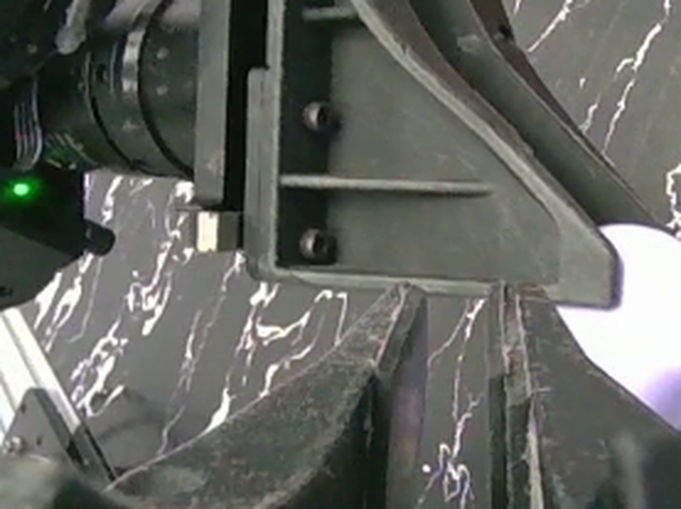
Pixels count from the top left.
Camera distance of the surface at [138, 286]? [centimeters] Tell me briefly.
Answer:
From the lens, the surface at [138, 286] is about 61 centimeters away.
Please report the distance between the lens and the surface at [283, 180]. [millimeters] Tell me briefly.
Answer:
The estimated depth of the surface at [283, 180] from the camera is 222 millimeters.
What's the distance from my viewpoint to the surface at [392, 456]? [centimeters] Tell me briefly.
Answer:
The surface at [392, 456] has a depth from the camera of 12 centimeters.
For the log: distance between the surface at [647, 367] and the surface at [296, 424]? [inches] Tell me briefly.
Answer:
Straight-line distance, the surface at [647, 367] to the surface at [296, 424]: 4 inches.
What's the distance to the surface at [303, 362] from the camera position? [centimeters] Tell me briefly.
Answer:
The distance from the camera to the surface at [303, 362] is 46 centimeters.
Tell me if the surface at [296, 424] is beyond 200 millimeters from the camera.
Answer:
No.
